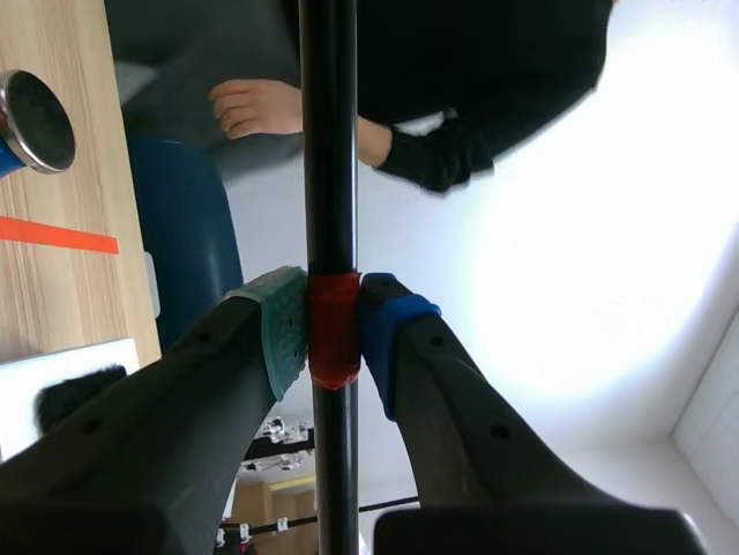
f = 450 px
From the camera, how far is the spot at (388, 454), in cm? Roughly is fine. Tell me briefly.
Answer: From where the picture was taken, the spot at (388, 454) is about 198 centimetres away.
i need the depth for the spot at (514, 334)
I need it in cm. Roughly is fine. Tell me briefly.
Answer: The depth of the spot at (514, 334) is 174 centimetres.
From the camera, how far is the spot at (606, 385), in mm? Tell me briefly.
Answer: From where the picture was taken, the spot at (606, 385) is about 2021 millimetres away.
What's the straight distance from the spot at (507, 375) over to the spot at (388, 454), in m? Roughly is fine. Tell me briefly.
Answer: Measured point to point, the spot at (507, 375) and the spot at (388, 454) are 0.63 metres apart.
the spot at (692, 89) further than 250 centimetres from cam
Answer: no
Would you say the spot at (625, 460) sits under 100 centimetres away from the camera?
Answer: no
